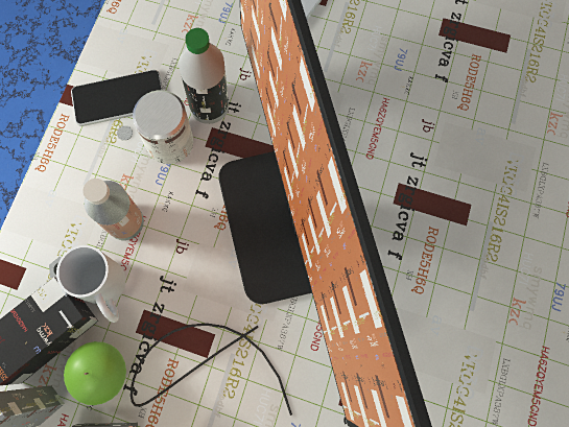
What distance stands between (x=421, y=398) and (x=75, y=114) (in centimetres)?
70.2

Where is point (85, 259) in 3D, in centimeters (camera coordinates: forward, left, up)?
(77.2, 28.0, -6.5)

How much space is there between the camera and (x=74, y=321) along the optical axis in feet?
2.355

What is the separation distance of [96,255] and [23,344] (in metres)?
0.148

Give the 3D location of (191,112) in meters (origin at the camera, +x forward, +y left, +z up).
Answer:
(0.866, 0.145, 0.158)

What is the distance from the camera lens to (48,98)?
1.549 meters

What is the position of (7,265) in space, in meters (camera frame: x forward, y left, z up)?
(0.805, 0.411, -0.078)

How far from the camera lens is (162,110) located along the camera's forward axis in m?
0.761

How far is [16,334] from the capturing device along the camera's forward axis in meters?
0.709

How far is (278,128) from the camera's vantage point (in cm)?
66.8

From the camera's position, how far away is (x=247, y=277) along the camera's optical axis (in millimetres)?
810

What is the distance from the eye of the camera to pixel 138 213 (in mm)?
792

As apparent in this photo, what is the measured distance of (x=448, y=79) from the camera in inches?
36.01

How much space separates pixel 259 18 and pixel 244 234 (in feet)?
1.075

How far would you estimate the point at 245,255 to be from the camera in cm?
81.8
